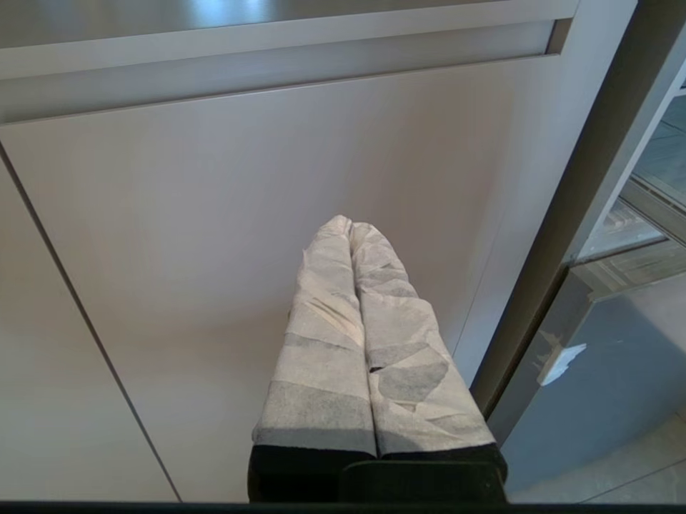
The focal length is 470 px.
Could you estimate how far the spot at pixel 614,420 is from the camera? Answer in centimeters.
101.6
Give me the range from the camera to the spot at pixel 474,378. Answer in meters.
0.863
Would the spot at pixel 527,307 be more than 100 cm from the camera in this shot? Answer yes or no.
No
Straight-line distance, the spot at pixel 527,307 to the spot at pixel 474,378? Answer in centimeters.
21.7
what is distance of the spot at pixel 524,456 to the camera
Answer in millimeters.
952
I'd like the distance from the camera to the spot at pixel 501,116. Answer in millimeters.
441
